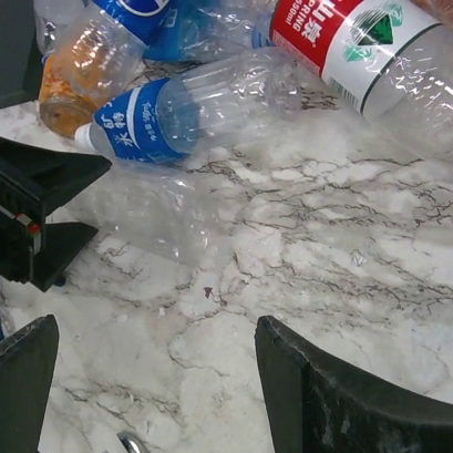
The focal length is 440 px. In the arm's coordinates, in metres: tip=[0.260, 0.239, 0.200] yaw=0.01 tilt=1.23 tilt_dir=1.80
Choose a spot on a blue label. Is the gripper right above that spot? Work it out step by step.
Blue label: at (127, 119)
Where the gripper would land: (305, 363)
Offset right in the image ≈ -0.105 m
Offset up in the image ≈ 0.197 m
Image right, in the arm's axes = (cos(yaw), sin(yaw)) = (cos(0.01), sin(0.01)) = (1.000, 0.010)
Image up, in the arm's axes = (-sin(yaw), cos(yaw)) = (-0.010, 1.000)
Move = offset right × image right + offset up × image up = -0.105 × (1.000, 0.010) + 0.197 × (-0.010, 1.000) = (-0.107, 0.196) m
Goal = tip + move = (0.260, 0.239) + (-0.107, 0.196) = (0.153, 0.435) m
Distance to move = √((-0.107)² + 0.196²) = 0.223 m
Lined up (within 0.02 m)? 0.223 ≥ 0.02, so no
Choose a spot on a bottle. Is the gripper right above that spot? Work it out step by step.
Bottle: at (226, 102)
Where the gripper would land: (305, 363)
Offset right in the image ≈ -0.034 m
Offset up in the image ≈ 0.207 m
Image right, in the arm's axes = (cos(yaw), sin(yaw)) = (cos(0.01), sin(0.01)) = (1.000, 0.010)
Image up, in the arm's axes = (-sin(yaw), cos(yaw)) = (-0.010, 1.000)
Move = offset right × image right + offset up × image up = -0.034 × (1.000, 0.010) + 0.207 × (-0.010, 1.000) = (-0.036, 0.207) m
Goal = tip + move = (0.260, 0.239) + (-0.036, 0.207) = (0.224, 0.446) m
Distance to move = √((-0.036)² + 0.207²) = 0.210 m
Lined up (within 0.02 m)? 0.210 ≥ 0.02, so no
